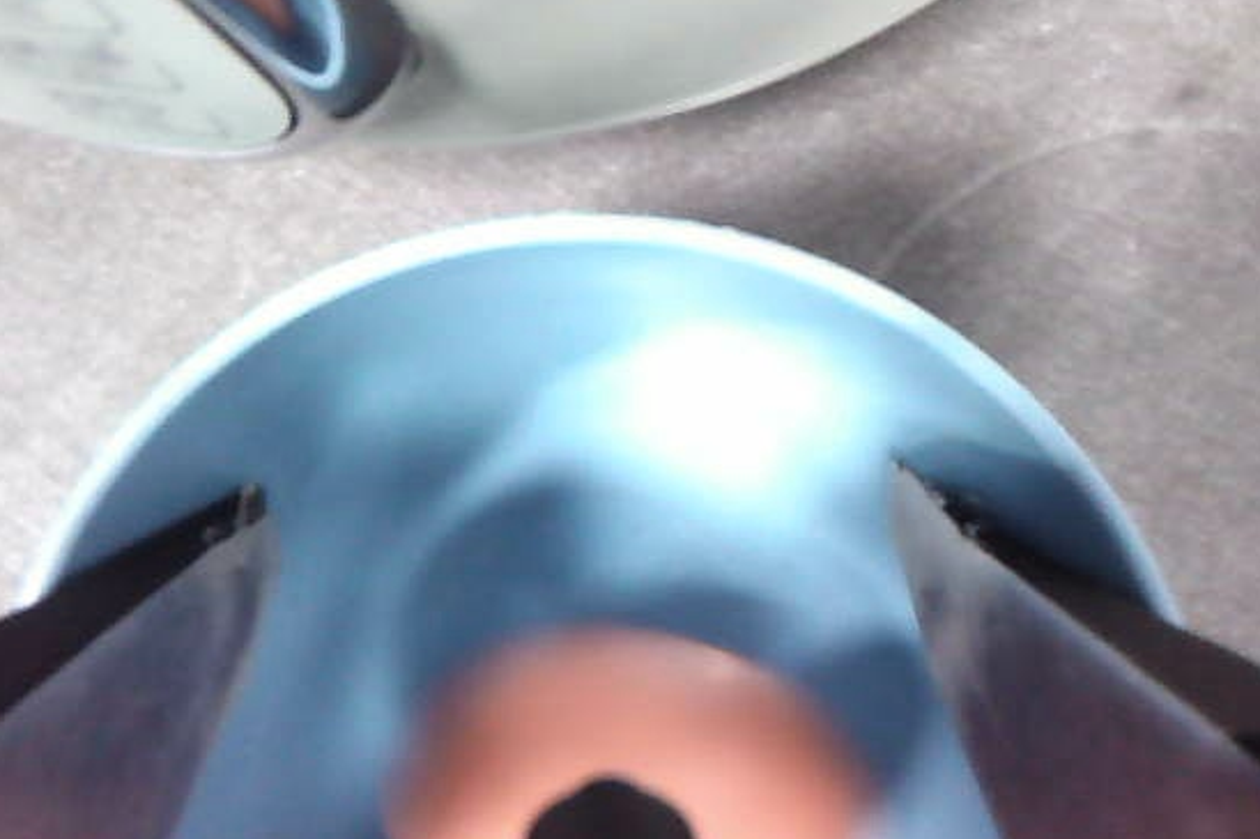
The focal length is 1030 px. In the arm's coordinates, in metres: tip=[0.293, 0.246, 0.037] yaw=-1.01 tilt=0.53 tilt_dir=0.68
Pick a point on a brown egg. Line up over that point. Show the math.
Brown egg: at (621, 757)
Spot straight below the gripper: (596, 511)
Error right in the image ≈ 0.004 m
Error up in the image ≈ -0.027 m
Image right, in the arm's axes = (cos(yaw), sin(yaw)) = (cos(-1.01), sin(-1.01)) = (0.532, -0.847)
Image up, in the arm's axes = (-sin(yaw), cos(yaw)) = (0.847, 0.532)
Move = error right · image right + error up · image up = 0.004 · (0.532, -0.847) + (-0.027) · (0.847, 0.532) = (-0.021, -0.018) m
Target = tip + move = (0.293, 0.246) + (-0.021, -0.018) = (0.272, 0.228) m
Distance to move = √((-0.021)² + (-0.018)²) = 0.028 m
Lined up already (within 0.02 m)? 0.028 ≥ 0.02, so no
